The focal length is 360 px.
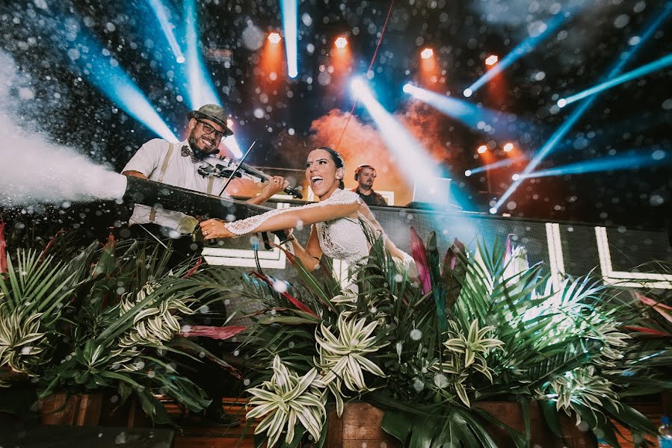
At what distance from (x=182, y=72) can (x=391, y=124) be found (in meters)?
4.24

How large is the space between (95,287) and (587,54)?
6246 mm

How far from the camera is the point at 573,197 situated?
5738 millimetres

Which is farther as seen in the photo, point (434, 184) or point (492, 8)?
point (492, 8)

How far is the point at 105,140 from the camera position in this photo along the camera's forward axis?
13.2ft

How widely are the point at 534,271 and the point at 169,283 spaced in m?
0.82

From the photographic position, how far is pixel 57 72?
11.8ft

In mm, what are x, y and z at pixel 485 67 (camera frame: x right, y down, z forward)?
(2814, -2948, 6848)

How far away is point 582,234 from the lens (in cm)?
296

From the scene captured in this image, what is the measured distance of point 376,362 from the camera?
2.43ft

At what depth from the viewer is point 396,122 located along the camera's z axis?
26.1 ft

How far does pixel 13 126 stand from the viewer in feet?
11.2

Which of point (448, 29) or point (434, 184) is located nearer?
point (434, 184)

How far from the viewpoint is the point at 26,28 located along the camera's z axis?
336 cm

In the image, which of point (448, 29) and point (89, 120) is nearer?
point (89, 120)

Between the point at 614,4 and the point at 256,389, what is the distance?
567cm

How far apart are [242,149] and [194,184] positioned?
17.8ft

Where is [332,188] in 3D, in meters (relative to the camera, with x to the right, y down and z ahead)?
(-0.02, -0.18, 1.89)

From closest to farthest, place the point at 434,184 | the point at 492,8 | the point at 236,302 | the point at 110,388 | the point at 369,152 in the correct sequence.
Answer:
the point at 110,388 → the point at 236,302 → the point at 434,184 → the point at 492,8 → the point at 369,152

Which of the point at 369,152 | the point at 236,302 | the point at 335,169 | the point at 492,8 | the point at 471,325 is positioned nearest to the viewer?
the point at 471,325

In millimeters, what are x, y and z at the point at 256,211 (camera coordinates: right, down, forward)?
(-460, -72, 2111)

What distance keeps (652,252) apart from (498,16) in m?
4.24

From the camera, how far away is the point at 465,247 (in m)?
0.83
